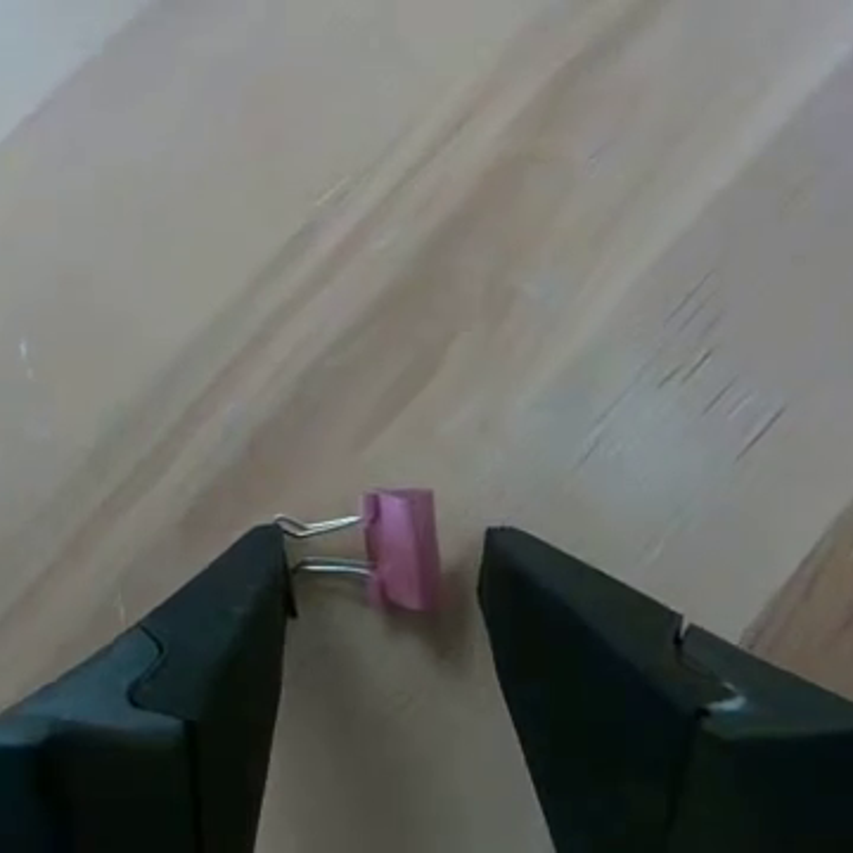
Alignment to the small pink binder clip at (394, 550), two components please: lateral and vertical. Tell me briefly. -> 0.1 in to the left and 0.3 in up, roughly.
